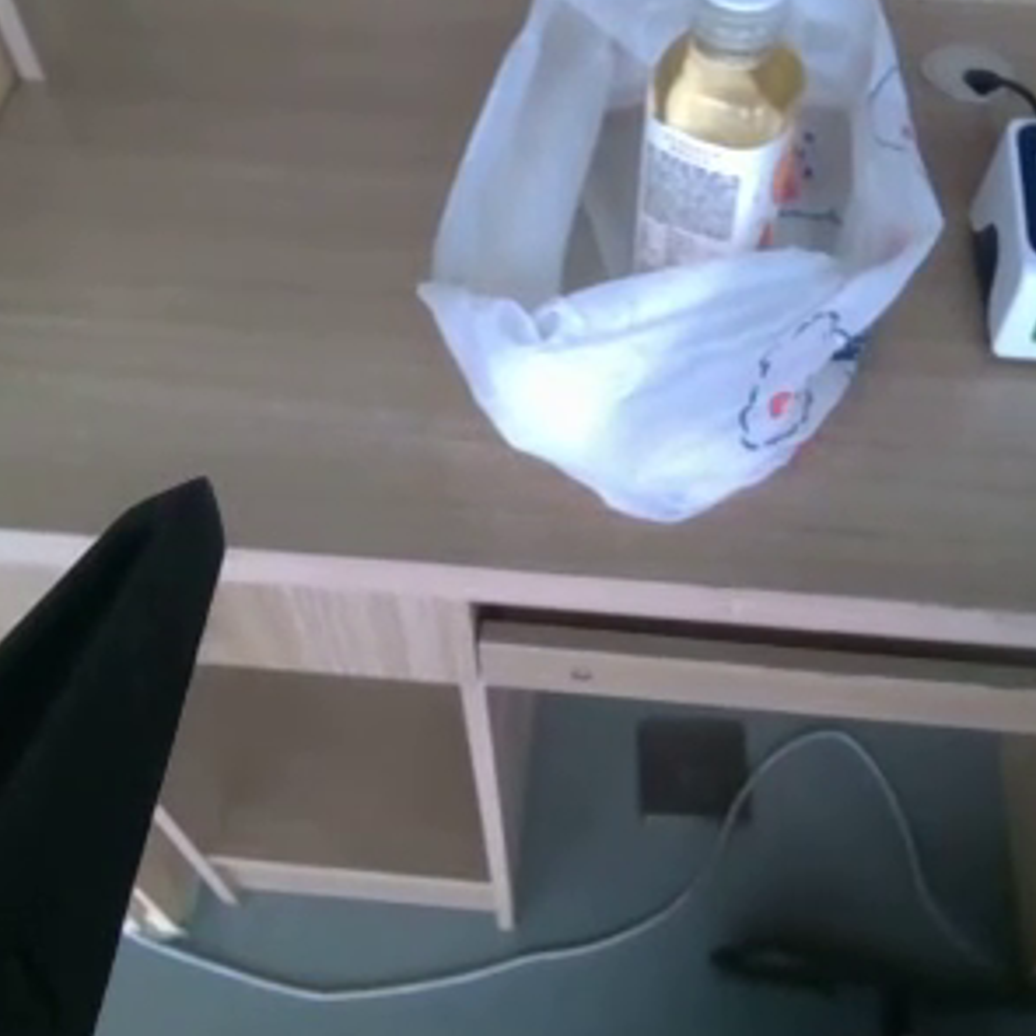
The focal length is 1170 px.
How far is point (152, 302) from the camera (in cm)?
61.1
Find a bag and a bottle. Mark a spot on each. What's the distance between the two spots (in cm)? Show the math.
Bag: at (656, 379), depth: about 47.1 cm
Bottle: at (715, 183), depth: about 51.3 cm
Gap in the image plane: about 9.8 cm
Depth gap = 51.3 - 47.1 = 4.2 cm
Distance = sqrt(gap in the image plane^2 + depth gap^2) = sqrt(9.8^2 + 4.2^2) = 10.7 cm
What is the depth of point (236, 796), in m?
1.098
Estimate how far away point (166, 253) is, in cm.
63.3
